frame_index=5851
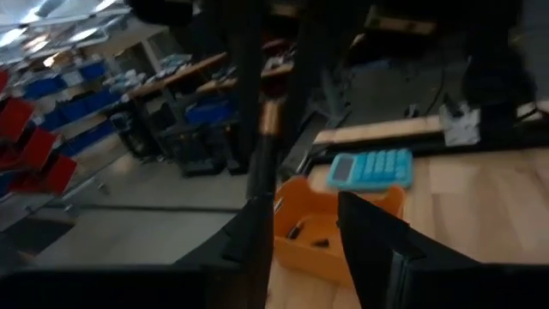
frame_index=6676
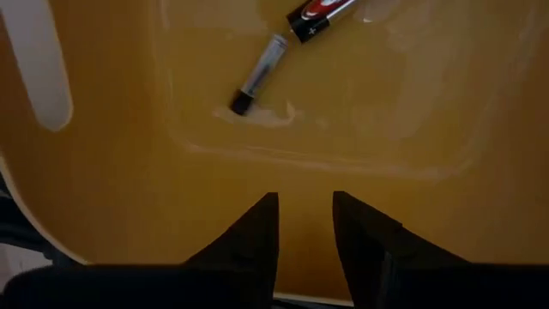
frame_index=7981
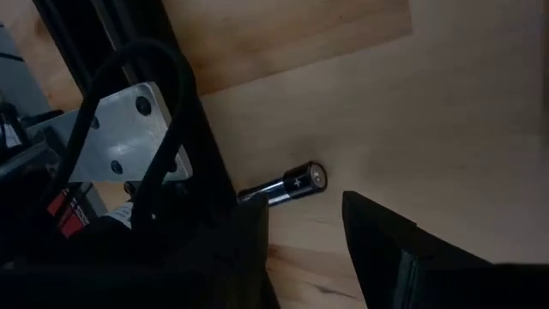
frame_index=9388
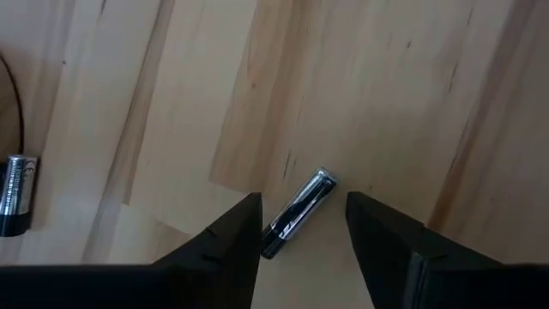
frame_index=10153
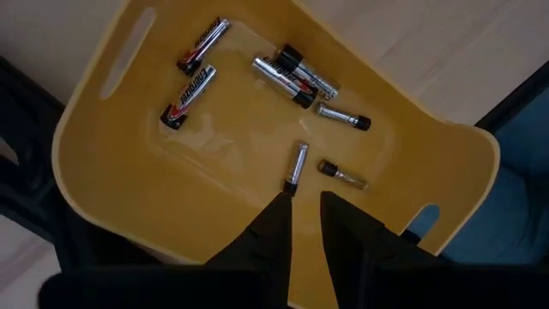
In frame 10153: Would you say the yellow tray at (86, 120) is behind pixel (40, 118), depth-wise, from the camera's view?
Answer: No.
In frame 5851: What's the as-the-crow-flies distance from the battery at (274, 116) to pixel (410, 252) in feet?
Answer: Somewhere around 0.3 ft.
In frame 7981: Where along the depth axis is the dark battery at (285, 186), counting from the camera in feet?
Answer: That's 0.4 ft.
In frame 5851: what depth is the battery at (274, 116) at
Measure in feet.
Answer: I'd say 0.4 ft.
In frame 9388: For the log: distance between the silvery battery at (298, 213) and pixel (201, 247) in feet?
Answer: About 0.2 ft.
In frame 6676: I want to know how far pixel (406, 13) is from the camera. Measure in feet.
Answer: Looks like 0.4 ft.
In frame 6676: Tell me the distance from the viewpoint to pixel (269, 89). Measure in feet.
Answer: The depth is 0.5 ft.
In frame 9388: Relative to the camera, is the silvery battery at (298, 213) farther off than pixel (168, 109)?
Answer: No.
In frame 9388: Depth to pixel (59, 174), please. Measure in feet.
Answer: I'd say 0.5 ft.
